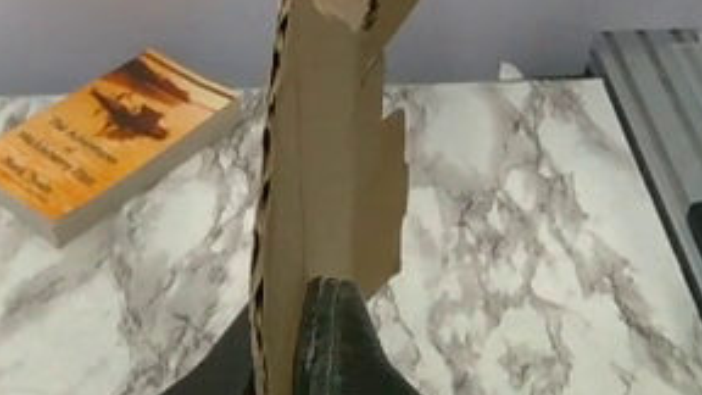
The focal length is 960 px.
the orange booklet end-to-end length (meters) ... 0.176
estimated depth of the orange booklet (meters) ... 0.673
